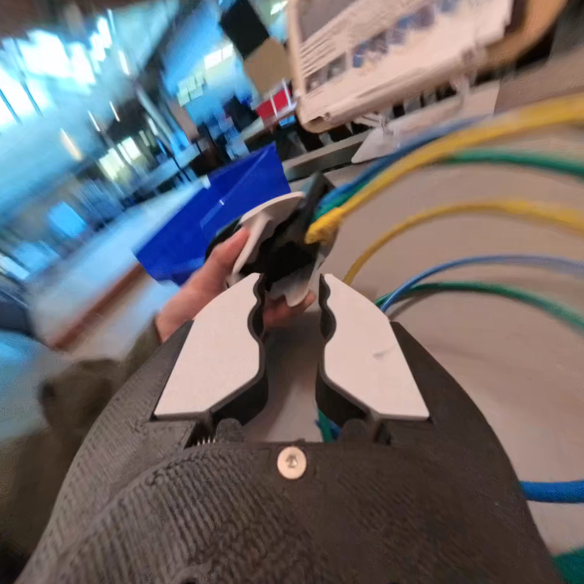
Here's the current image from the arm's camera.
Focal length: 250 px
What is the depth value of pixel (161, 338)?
19.6 centimeters
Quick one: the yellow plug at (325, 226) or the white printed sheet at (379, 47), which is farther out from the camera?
the white printed sheet
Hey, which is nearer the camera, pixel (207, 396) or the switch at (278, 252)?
pixel (207, 396)
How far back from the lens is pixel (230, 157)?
422.0 centimeters
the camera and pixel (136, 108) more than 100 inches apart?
yes
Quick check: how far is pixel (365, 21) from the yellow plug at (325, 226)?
39.1 centimeters
